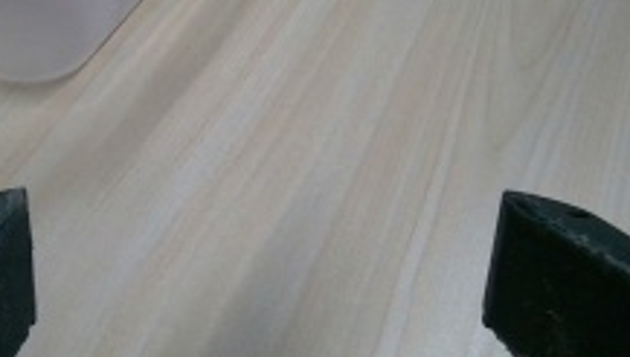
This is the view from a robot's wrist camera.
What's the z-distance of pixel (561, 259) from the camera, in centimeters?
Approximately 8.8 centimeters
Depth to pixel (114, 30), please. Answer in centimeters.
Approximately 19.2 centimeters
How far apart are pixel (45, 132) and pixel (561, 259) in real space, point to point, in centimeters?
Approximately 13.6 centimeters
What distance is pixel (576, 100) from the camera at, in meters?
Approximately 0.234 meters
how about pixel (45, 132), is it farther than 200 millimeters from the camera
No
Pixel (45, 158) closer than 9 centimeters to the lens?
No
